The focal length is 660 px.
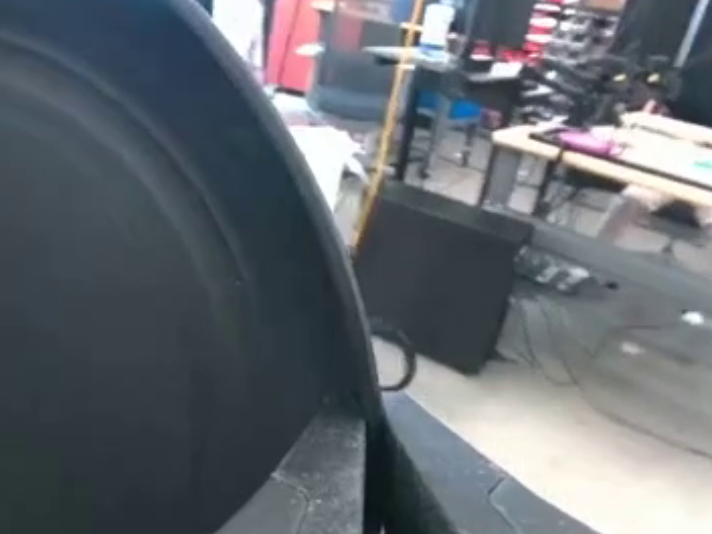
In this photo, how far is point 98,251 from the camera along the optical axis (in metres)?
0.138

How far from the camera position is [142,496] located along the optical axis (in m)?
0.146

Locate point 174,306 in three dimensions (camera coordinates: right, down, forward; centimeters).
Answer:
(-3.9, 0.8, 13.8)

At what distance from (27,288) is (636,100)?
290.2 cm

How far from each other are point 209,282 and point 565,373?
265.4 cm

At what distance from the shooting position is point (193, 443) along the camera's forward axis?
144mm

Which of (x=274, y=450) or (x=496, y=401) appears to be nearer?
(x=274, y=450)

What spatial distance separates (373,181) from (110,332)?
2.323 metres

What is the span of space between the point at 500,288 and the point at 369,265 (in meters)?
0.478

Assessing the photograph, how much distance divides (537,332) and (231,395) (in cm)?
282.3

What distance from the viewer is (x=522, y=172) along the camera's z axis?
2773 millimetres

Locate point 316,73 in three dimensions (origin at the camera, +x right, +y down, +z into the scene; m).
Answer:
(-0.237, -1.117, 3.888)

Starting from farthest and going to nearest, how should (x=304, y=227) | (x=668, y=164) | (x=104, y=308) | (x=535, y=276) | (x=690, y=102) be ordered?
(x=690, y=102) → (x=535, y=276) → (x=668, y=164) → (x=104, y=308) → (x=304, y=227)

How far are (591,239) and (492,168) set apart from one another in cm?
46.1

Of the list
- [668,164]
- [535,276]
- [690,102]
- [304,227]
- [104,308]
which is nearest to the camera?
[304,227]

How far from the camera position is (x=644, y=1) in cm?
348.9

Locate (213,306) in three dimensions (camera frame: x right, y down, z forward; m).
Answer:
(-0.030, 0.008, 0.136)

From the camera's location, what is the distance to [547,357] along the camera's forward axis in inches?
106.13

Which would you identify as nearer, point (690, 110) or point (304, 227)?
point (304, 227)

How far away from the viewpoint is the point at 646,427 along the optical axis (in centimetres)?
237.1

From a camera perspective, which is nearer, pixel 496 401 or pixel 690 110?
pixel 496 401

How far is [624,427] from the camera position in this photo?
7.700ft

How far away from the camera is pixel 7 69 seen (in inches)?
5.21
